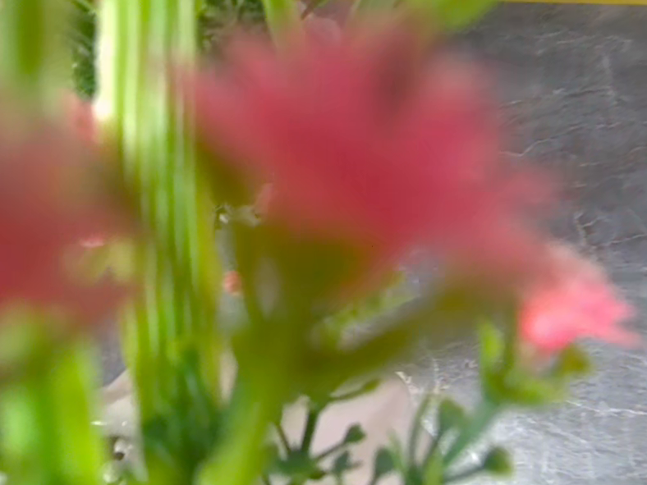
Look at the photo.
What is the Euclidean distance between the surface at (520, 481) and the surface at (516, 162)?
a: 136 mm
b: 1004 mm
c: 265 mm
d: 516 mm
a
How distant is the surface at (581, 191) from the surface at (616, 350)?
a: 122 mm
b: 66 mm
b
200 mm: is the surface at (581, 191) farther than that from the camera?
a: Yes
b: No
a
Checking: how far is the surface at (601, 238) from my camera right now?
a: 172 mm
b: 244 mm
b
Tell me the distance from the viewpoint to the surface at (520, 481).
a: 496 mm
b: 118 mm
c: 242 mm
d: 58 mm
c
